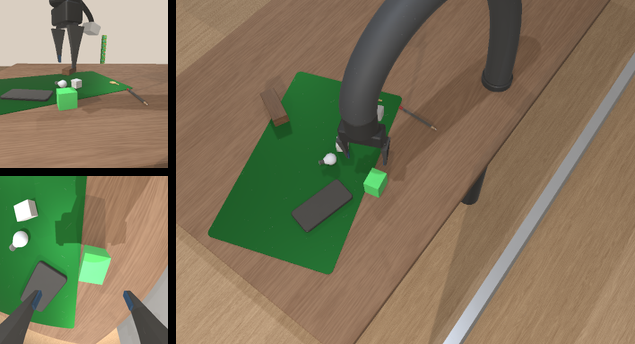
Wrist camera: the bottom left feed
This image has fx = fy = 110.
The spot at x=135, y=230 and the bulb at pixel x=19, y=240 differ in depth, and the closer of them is the bulb at pixel x=19, y=240.
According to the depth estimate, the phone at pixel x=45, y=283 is 220 millimeters from the camera.
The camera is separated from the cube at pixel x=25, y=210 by 142 millimeters.
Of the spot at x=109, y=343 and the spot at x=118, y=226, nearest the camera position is the spot at x=118, y=226.
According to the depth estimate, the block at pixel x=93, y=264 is 162 millimeters from the camera.
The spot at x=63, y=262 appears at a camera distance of 210 millimeters.
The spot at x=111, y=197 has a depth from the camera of 165 millimeters.
